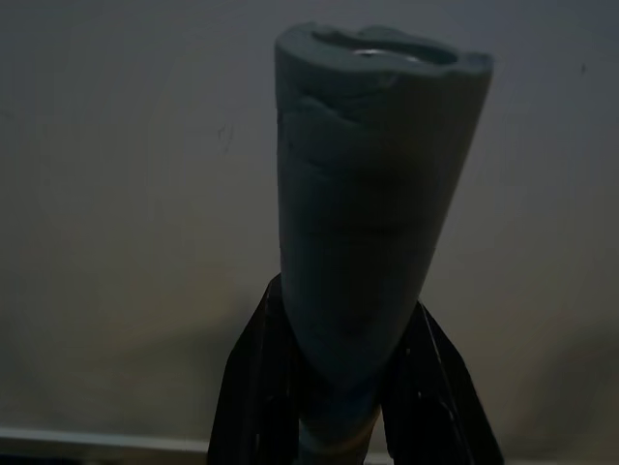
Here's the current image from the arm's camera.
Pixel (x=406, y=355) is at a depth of 67 mm.
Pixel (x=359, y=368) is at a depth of 72 mm.
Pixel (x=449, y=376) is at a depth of 66 mm.
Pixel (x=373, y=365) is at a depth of 72 mm.
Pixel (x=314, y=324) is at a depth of 68 mm.
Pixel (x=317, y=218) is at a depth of 57 mm.
